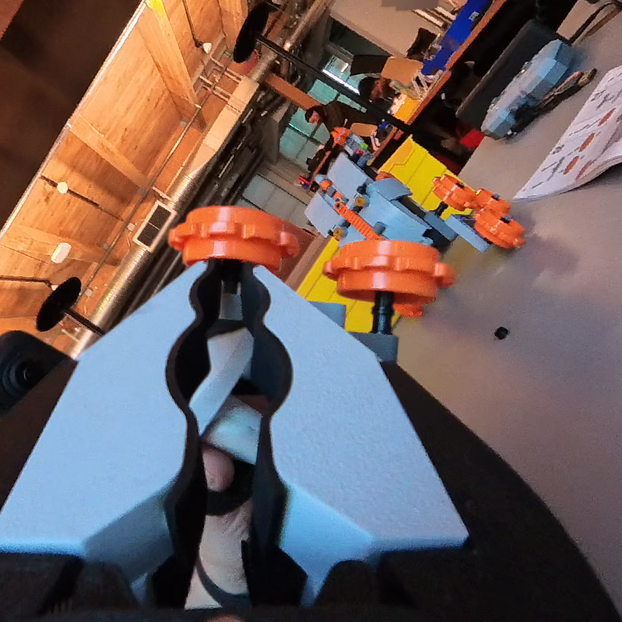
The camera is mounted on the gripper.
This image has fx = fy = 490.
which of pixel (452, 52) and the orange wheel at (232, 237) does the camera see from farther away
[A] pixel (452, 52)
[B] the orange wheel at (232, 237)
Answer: A
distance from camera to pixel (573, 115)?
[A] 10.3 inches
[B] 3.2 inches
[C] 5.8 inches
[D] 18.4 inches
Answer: D
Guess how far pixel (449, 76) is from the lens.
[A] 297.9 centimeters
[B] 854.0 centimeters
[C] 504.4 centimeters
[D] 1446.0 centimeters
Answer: A
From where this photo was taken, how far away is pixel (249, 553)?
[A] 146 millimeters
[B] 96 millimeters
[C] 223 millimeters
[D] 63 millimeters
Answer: C
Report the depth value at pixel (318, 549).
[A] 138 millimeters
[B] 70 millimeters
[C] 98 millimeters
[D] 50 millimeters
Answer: B
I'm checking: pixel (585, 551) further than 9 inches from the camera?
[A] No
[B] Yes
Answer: A
